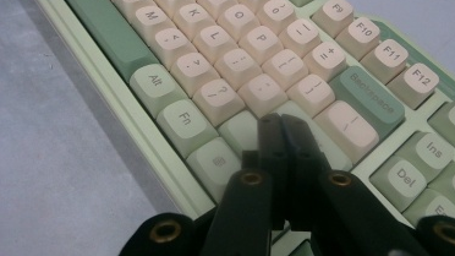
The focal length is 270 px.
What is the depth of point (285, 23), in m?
0.140
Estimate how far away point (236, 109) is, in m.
0.117
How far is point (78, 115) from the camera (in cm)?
13.4
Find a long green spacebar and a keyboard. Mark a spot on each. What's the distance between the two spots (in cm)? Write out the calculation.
Long green spacebar: at (125, 49), depth ≈ 12.3 cm
Keyboard: at (204, 55), depth ≈ 13.1 cm
Gap across the image ≈ 3.5 cm
Depth gap = 13.1 − 12.3 = 0.8 cm
Straight-line distance = √(gap across the image² + depth gap²) = √(3.5² + 0.8²) = 3.6 cm
